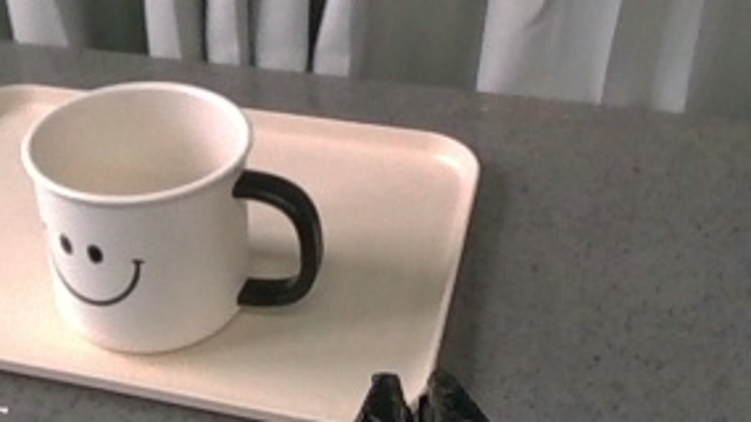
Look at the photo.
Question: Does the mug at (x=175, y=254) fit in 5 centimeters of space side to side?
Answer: no

